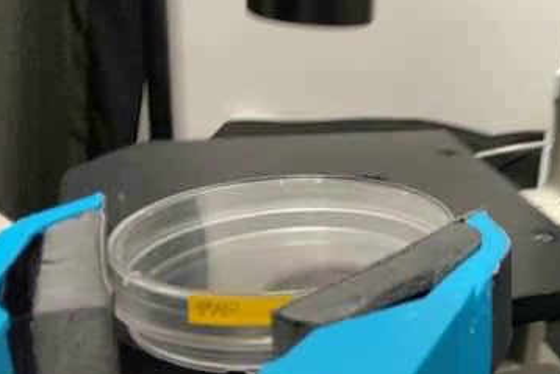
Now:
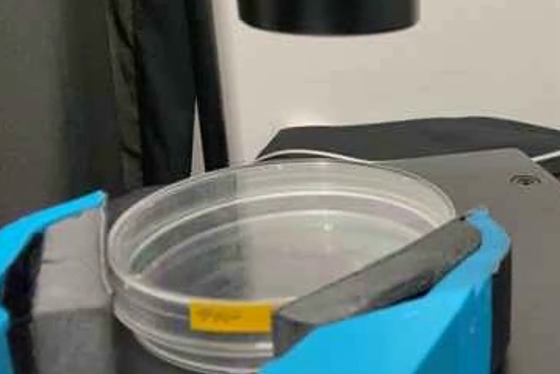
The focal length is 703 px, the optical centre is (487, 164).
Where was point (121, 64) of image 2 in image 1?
[74, 49]
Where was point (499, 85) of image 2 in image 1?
[432, 90]
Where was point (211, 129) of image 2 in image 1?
[158, 115]
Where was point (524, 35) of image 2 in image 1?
[457, 46]
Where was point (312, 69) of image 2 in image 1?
[257, 65]
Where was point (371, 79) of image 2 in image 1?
[313, 77]
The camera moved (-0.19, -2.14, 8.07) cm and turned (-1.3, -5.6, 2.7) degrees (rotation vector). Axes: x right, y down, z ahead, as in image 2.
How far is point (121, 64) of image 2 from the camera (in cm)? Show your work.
Match in image 1: (74, 49)
Lens distortion: small
Without the rotation = (74, 49) rotated by (1.3, 5.6, -2.7) degrees = (155, 56)
Parallax in x = 155 - 121 = 34 px
Pixels from centre = 155 - 487 = -332 px
Depth = (focal length * move right - pixels from centre * move ahead) / parallax = (703 * (-0.19) - (-332) * 8.07) / 34 = (-133.57 - (-2679.24)) / 34 = 2545.67 / 34 = 74.9 cm
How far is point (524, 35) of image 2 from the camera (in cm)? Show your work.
Match in image 1: (457, 46)
Lens distortion: small
Without the rotation = (457, 46) rotated by (1.3, 5.6, -2.7) degrees = (520, 29)
Parallax in y = 29 - 35 = -6 px, too small to triangulate
Depth ≈ 81.4 cm
